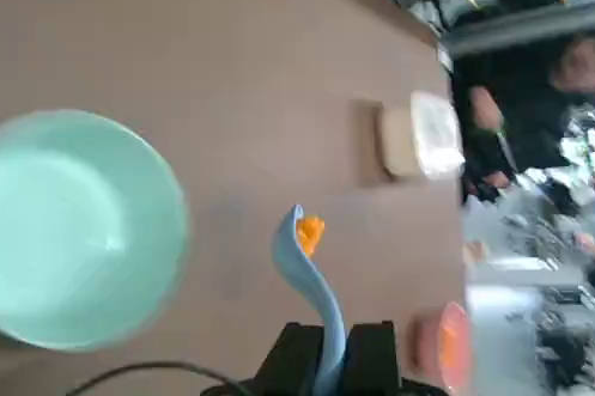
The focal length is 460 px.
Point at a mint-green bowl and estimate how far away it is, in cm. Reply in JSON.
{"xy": [84, 209], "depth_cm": 27.8}
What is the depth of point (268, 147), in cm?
44.5
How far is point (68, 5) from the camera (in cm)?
28.2
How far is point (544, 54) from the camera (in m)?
1.46
